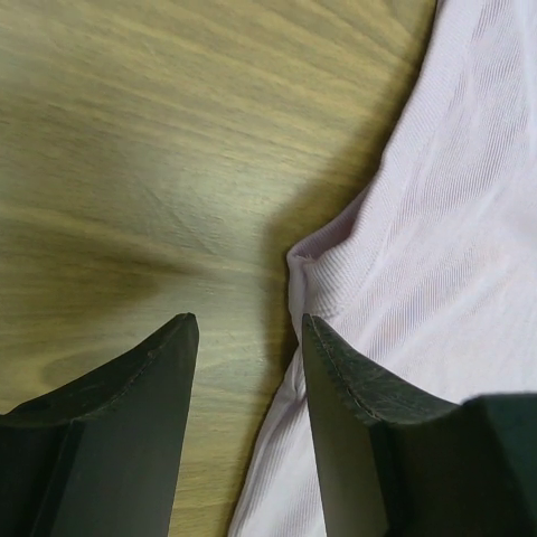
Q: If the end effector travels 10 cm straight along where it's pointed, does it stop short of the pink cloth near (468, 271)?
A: No
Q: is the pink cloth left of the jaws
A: No
